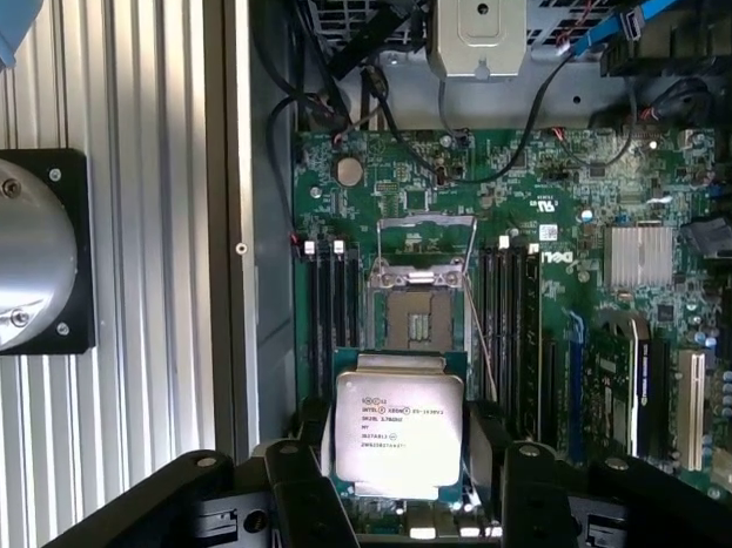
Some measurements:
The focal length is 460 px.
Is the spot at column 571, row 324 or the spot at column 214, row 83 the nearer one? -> the spot at column 214, row 83
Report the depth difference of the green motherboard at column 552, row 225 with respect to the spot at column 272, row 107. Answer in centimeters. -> around 8.8 centimeters
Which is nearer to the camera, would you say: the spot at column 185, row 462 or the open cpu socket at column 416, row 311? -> the spot at column 185, row 462
